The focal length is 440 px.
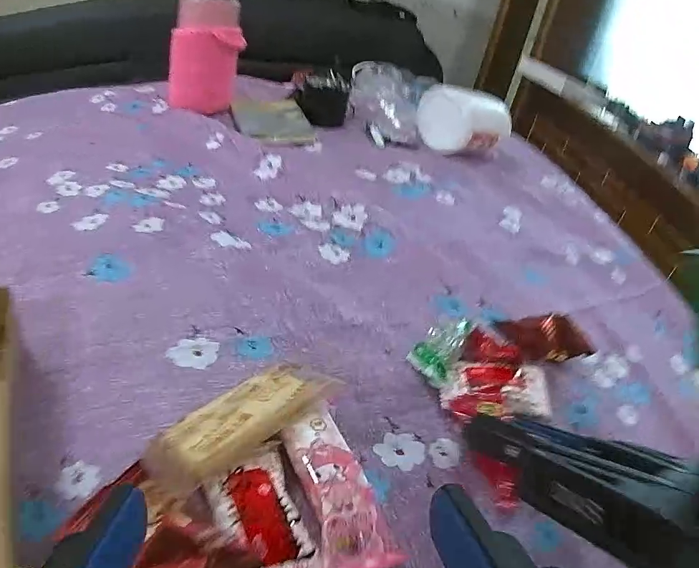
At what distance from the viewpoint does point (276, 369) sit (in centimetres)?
21.2

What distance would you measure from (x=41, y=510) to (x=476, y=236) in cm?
38.9

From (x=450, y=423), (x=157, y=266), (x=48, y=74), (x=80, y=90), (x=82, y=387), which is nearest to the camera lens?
(x=82, y=387)

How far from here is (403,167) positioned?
475 millimetres

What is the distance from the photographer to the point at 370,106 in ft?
1.775

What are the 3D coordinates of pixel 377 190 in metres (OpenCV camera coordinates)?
(0.028, -0.090, 0.416)

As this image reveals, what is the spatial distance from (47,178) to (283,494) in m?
0.347

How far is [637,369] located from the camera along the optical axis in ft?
1.062

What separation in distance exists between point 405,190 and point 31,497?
396 mm

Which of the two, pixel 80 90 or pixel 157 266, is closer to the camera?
pixel 157 266

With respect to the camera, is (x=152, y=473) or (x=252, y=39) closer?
(x=152, y=473)

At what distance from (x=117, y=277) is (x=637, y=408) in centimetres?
38.9

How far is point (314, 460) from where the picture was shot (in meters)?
0.169

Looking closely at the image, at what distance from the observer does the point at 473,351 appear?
25.7cm

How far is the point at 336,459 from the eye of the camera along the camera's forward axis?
0.564 feet

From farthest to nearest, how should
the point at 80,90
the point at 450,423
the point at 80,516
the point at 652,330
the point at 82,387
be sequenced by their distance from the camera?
the point at 80,90
the point at 652,330
the point at 450,423
the point at 82,387
the point at 80,516

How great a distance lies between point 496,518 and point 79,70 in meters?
1.482

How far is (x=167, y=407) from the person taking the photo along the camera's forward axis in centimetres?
19.1

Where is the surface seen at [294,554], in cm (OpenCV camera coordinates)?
(-1.9, 10.3, 14.6)

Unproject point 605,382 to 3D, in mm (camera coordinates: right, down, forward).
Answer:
(202, 65, 296)

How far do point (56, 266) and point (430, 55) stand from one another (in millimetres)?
1578

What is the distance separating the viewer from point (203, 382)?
0.680ft

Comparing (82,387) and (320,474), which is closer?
(320,474)
